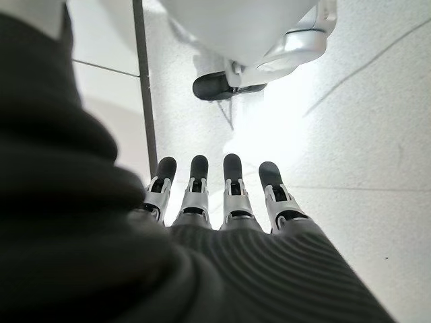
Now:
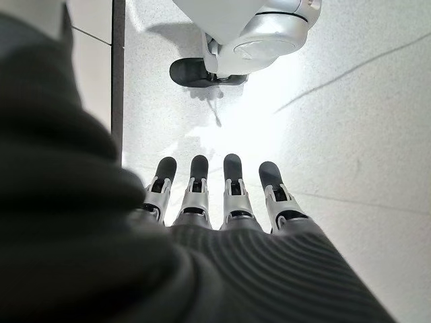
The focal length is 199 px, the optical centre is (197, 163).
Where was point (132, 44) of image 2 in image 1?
[155, 71]
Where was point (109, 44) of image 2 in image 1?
[137, 76]
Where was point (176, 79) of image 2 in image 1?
[199, 95]
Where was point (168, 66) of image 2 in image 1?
[191, 85]
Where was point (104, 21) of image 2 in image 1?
[131, 58]
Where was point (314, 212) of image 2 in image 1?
[360, 206]
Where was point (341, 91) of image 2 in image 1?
[369, 78]
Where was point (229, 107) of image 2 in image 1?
[250, 112]
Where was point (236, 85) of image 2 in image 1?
[257, 91]
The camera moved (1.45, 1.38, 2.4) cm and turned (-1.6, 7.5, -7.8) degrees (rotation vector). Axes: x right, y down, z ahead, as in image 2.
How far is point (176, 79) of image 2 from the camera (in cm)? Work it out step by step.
In image 1: (199, 95)
Lens distortion: small
With the camera's turn undone = (199, 95) rotated by (1.6, -7.5, 7.8) degrees = (183, 88)
Disparity in y = 88 - 79 = 9 px, too small to triangulate
Depth: about 48.4 cm
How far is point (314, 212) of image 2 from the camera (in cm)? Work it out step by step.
In image 1: (360, 206)
Lens distortion: small
With the camera's turn undone = (360, 206) rotated by (1.6, -7.5, 7.8) degrees = (314, 215)
Disparity in y = 215 - 212 = 3 px, too small to triangulate
Depth: about 53.9 cm
